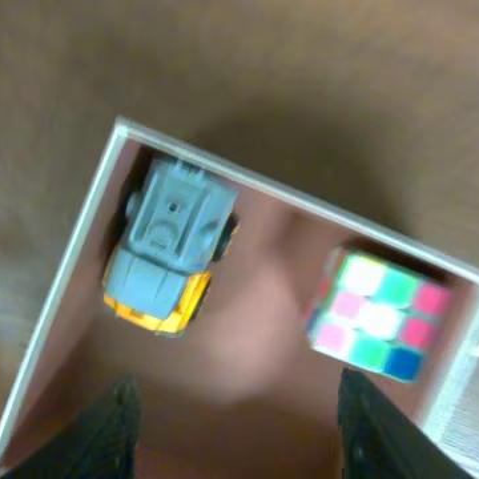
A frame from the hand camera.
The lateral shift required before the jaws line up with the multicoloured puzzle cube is 3.2 inches to the right.
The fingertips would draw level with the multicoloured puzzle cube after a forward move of 4.9 inches.
